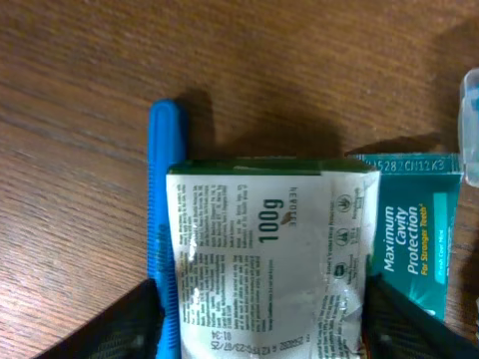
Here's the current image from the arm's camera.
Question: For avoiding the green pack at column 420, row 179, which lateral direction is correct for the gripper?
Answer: left

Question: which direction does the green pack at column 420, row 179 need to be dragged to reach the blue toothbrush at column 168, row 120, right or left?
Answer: left

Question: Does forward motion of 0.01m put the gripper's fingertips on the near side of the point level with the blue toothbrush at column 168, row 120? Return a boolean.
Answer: true

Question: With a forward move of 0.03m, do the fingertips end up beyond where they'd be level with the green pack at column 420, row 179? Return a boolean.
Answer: true

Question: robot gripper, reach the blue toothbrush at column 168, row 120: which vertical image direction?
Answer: up

